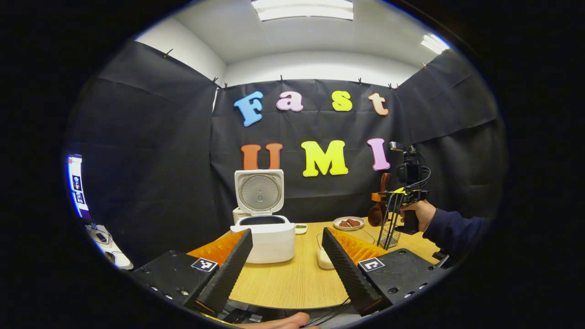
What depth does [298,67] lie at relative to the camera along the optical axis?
1.291 meters

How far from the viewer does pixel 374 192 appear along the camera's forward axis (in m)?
1.058

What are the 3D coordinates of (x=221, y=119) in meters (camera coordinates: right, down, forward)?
(-0.633, -0.491, 1.138)

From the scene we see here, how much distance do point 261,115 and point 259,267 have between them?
1.198 m

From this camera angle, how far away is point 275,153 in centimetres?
112.0

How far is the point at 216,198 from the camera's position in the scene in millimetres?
1060

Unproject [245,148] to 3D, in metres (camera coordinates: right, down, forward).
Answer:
(-0.376, -0.177, 1.124)

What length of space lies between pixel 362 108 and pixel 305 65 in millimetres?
906

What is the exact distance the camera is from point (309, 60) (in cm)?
131.4

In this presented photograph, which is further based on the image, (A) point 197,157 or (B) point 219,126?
(B) point 219,126

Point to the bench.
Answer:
[288,283]

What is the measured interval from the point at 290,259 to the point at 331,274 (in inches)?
7.63

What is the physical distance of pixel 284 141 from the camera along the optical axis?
3.708ft

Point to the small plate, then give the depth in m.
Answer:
(348,222), 0.825 m

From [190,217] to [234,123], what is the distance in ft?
3.055

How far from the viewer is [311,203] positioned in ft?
3.495

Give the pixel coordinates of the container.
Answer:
(326, 256)

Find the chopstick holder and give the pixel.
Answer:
(390, 228)

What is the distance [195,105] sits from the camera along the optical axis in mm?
893

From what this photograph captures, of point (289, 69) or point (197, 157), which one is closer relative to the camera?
point (197, 157)

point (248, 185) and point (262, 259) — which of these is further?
point (248, 185)
